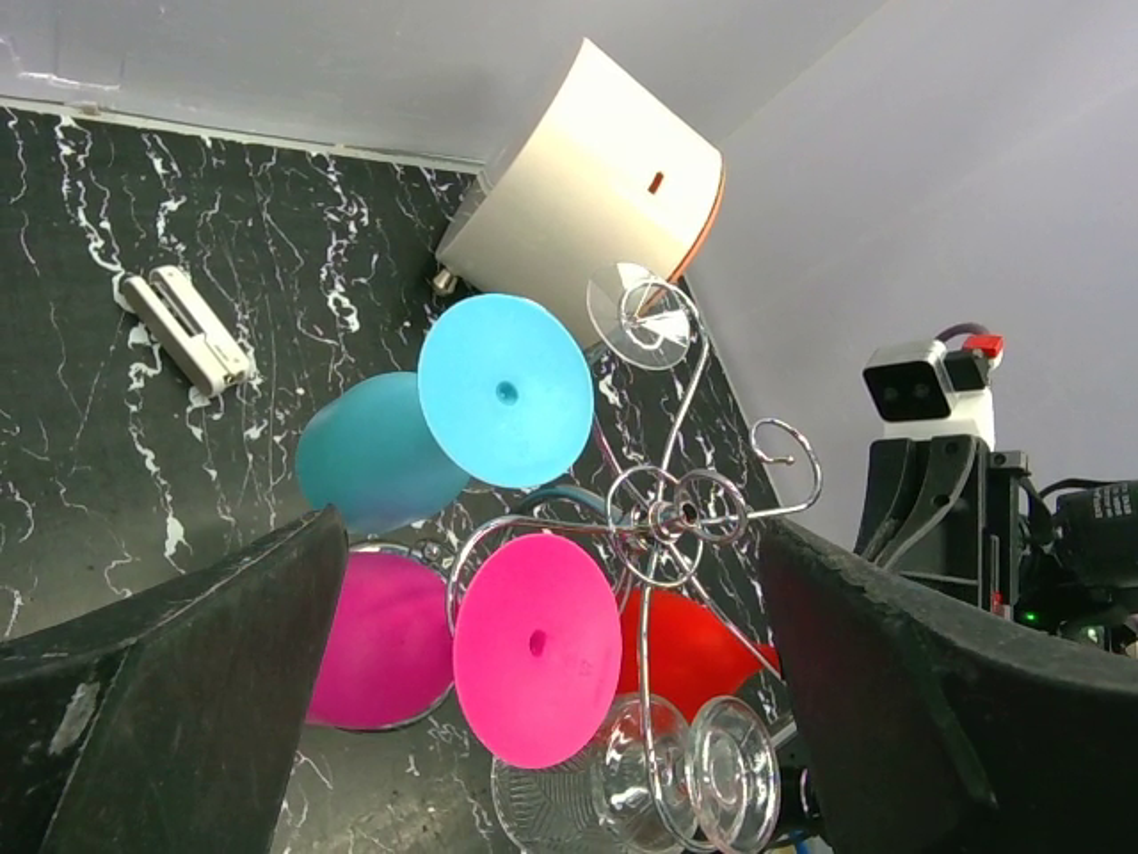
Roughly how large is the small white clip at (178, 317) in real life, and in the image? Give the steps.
Physical size ≈ 9.8 cm
Endpoints: (149, 278), (228, 386)
Size in the image = √((228 − 149)² + (386 − 278)²) = 134 px
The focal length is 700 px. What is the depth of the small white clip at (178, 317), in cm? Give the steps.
Distance from the camera = focal length × physical size ÷ size in the image = 700 × 9.8 ÷ 134 = 51.2 cm
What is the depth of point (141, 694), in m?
0.077
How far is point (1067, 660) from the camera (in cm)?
7.1
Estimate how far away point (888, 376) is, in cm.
39.9
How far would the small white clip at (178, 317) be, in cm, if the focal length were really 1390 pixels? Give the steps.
Distance from the camera = focal length × physical size ÷ size in the image = 1390 × 9.8 ÷ 134 = 101.7 cm
